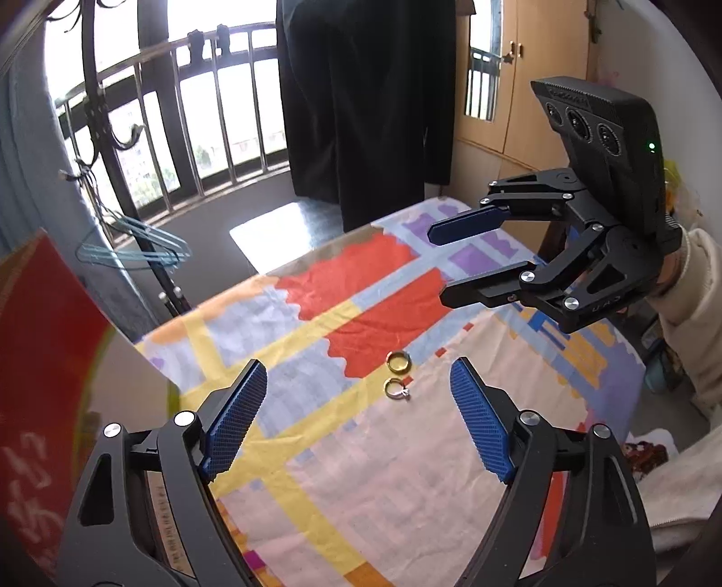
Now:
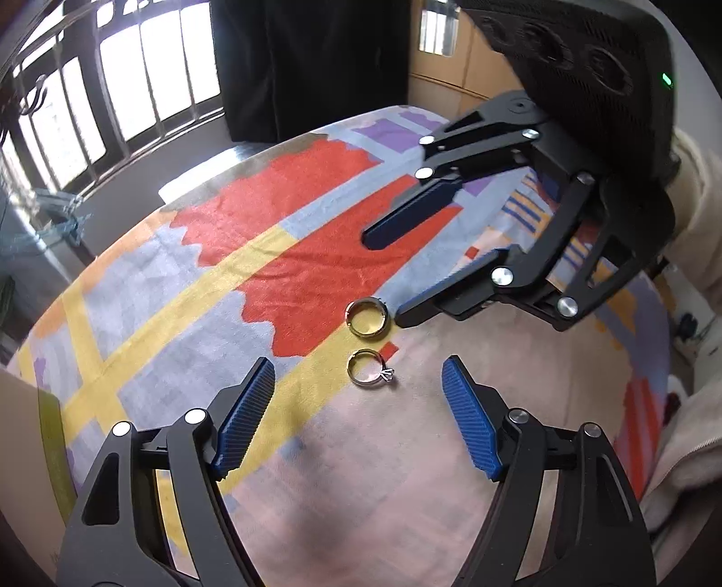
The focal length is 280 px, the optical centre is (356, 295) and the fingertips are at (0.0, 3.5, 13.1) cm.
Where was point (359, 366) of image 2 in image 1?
[391, 387]
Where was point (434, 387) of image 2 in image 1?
[431, 404]
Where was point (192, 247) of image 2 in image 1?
[293, 306]
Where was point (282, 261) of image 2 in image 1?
[352, 324]
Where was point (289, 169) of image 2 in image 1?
[357, 256]
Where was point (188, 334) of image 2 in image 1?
[293, 359]
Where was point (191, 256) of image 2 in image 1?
[293, 312]
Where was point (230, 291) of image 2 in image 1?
[320, 338]
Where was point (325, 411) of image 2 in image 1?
[369, 409]
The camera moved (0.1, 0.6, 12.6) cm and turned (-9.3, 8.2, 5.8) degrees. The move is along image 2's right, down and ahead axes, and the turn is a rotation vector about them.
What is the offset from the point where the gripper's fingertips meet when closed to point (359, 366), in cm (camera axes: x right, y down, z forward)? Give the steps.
In image 1: (391, 387)
Lens distortion: too large to triangulate
Estimated depth ~ 14.1 cm
Right of the camera = (x - centre x) * depth / focal length = (359 - 356) * 14.1 / 280 = 0.2 cm
Down from the camera = (y - centre y) * depth / focal length = (366 - 295) * 14.1 / 280 = 3.6 cm
Offset = (right, down, depth) - fingertips = (0.2, 3.6, 14.1) - (0.0, 3.5, 13.1) = (0.2, 0.1, 1.0) cm
Would closing now pinch that exact spot? maybe
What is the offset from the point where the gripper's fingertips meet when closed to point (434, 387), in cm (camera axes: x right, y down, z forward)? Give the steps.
In image 1: (431, 404)
Lens distortion: too large to triangulate
Estimated depth ~ 13.8 cm
Right of the camera ~ 4.2 cm
Down from the camera ~ 4.9 cm
Offset = (right, down, depth) - fingertips = (4.2, 4.9, 13.8) - (0.0, 3.5, 13.1) = (4.2, 1.4, 0.7) cm
Would closing now pinch that exact spot? maybe
